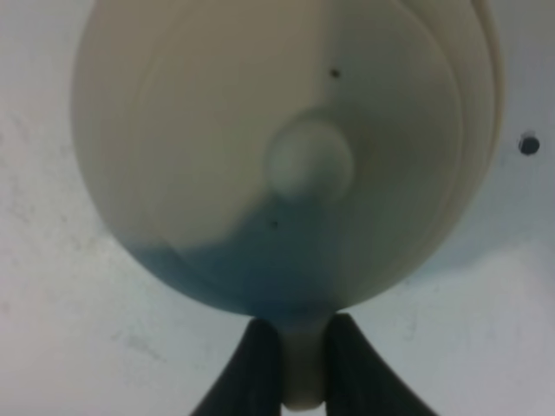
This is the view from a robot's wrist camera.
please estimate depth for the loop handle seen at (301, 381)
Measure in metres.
It's about 0.107 metres away.

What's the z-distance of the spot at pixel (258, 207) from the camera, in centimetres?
Around 14.9 centimetres.

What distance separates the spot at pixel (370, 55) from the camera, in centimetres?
Depth: 14.2 centimetres.

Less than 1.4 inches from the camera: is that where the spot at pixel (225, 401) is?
nope

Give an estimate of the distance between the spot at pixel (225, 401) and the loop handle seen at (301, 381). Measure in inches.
Estimated: 1.1 inches.

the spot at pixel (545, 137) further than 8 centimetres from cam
yep

